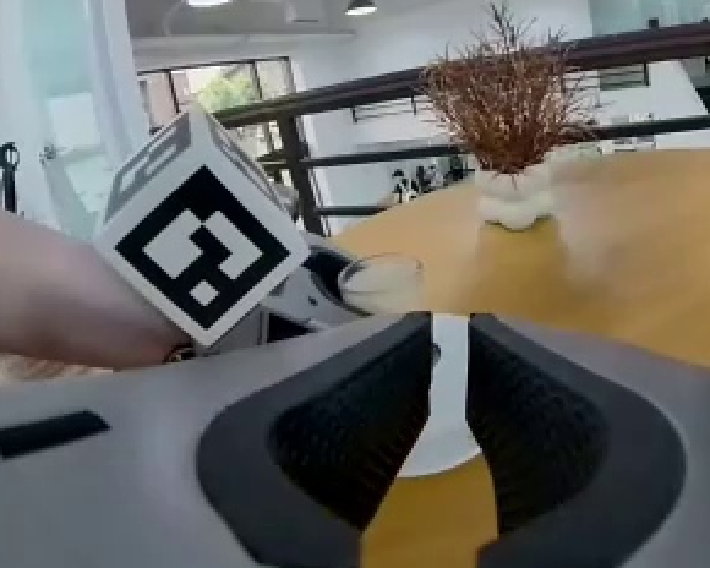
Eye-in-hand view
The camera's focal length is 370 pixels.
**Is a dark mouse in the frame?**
No

**How far away from the viewer does the spot at column 375, row 20 sit (metres)?**
5.35

**So how far away from us is the spot at column 544, row 319 in this picture (metres)?**
0.31

